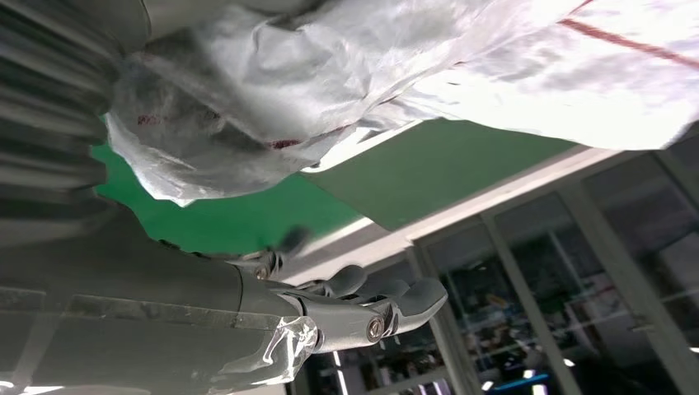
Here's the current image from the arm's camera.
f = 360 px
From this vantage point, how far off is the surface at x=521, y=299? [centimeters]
about 252.5 centimeters

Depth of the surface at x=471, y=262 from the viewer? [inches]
about 109.3 inches

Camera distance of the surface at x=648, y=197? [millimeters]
about 2351 millimeters

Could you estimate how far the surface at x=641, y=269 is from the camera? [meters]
about 2.272 meters

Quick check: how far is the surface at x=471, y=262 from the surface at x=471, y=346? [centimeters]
about 61.6 centimeters

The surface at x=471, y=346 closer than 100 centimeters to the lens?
no

